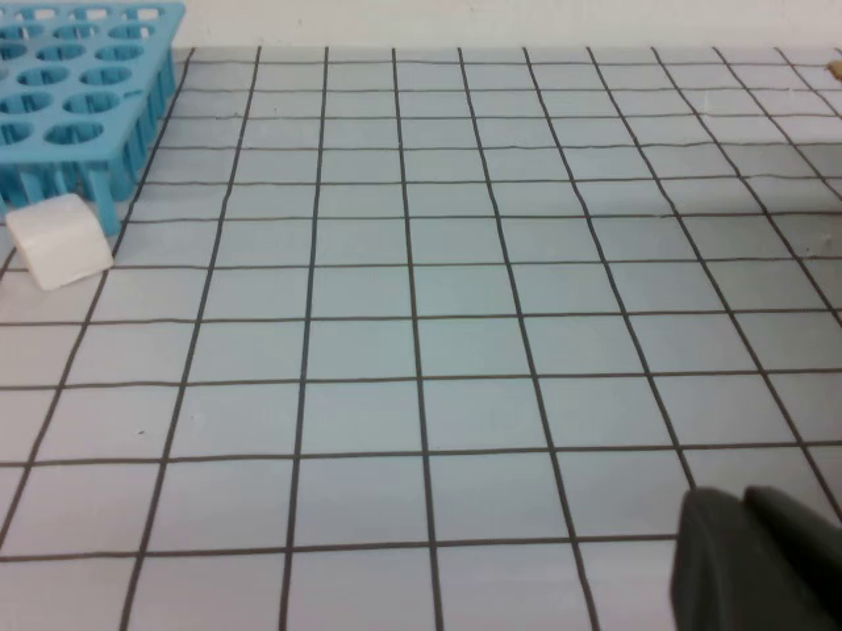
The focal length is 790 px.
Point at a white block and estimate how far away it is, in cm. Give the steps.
Position in the image: (59, 239)
Endpoints: (43, 199), (75, 280)
Size in the image = sqrt((75 - 43)**2 + (280 - 199)**2) = 87 px
Real size ~ 4.0 cm
Distance from the camera = focal length * real size / size in the image = 790 * 4.0 / 87 = 36.3 cm
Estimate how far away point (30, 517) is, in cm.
28.0
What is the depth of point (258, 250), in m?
0.401
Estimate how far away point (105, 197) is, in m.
0.391
